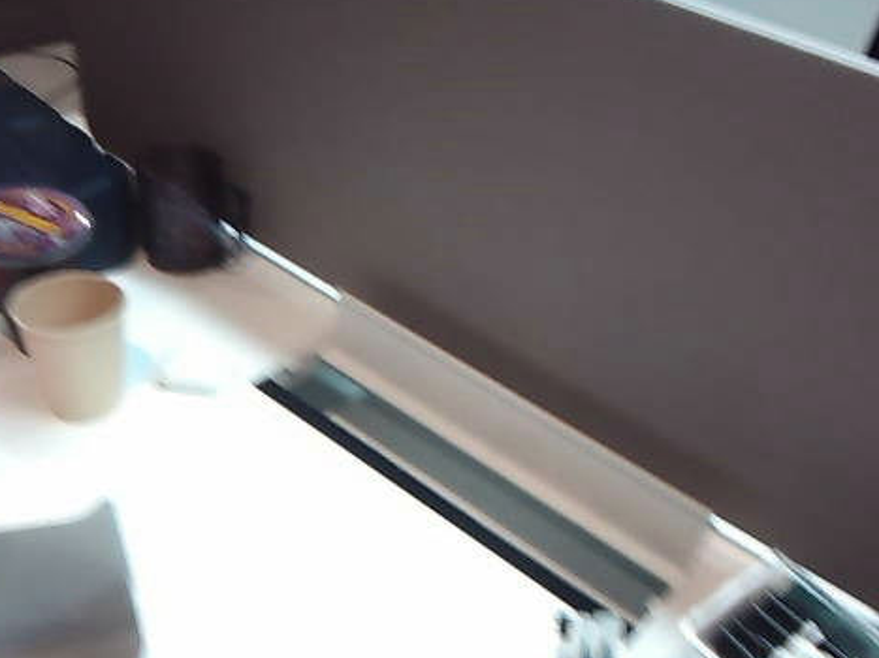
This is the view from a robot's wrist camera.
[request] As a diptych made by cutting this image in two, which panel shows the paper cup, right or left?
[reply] Left.
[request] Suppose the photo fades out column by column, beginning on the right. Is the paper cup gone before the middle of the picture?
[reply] No.
